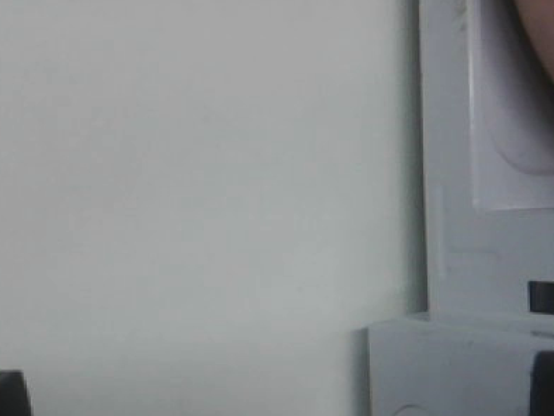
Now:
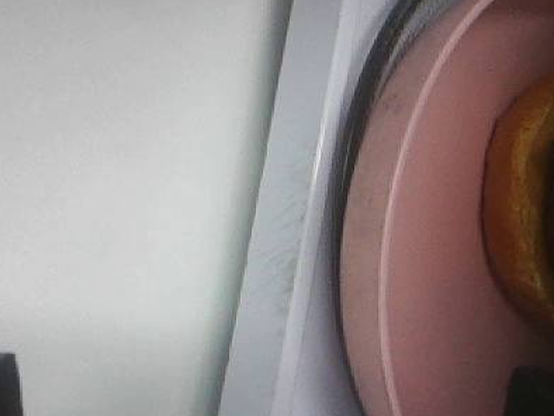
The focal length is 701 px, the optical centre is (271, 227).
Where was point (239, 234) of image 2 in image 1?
out of view
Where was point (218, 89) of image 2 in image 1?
out of view
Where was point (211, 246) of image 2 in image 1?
out of view
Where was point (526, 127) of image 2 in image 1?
out of view
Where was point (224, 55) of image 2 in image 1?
out of view
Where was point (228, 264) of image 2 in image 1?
[405, 12]
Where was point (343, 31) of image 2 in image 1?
out of view
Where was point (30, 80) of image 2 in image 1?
out of view
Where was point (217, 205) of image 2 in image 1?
out of view
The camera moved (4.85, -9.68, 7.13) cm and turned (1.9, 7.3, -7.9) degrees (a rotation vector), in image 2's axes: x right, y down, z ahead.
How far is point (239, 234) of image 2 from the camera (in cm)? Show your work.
Match in image 1: out of view, so can't triangulate
Depth by eye: about 26.9 cm
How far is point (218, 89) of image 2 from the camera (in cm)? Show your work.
Match in image 1: out of view, so can't triangulate
Depth by eye: about 26.2 cm
